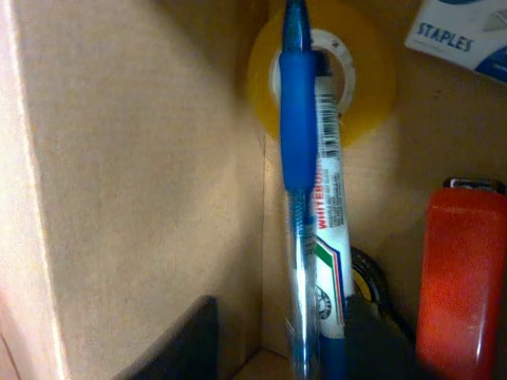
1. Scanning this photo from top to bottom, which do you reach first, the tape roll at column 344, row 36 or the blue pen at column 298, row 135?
the tape roll
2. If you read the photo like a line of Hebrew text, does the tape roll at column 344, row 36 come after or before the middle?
before
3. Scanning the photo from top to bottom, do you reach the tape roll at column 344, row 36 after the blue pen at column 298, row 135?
no
